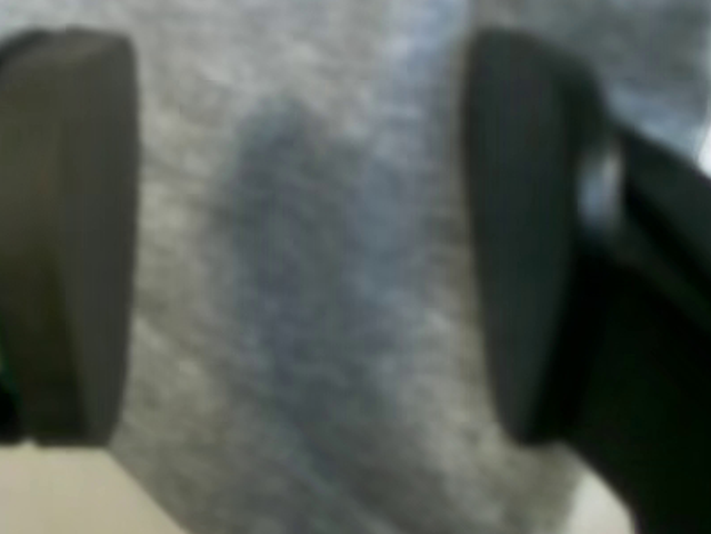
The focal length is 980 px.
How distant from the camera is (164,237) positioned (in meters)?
0.131

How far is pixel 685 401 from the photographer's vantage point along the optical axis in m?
0.078

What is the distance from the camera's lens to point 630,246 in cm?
8.2

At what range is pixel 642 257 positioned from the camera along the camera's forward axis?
80mm

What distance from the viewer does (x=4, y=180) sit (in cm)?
8.0

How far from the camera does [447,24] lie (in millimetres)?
109

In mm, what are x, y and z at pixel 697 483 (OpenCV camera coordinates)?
(26, 16, 79)

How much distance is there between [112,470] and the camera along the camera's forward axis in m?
0.160

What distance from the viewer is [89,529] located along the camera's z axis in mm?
165

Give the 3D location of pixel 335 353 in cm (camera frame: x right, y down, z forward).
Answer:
(-0.3, 1.0, 12.1)

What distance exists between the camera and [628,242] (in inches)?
3.22
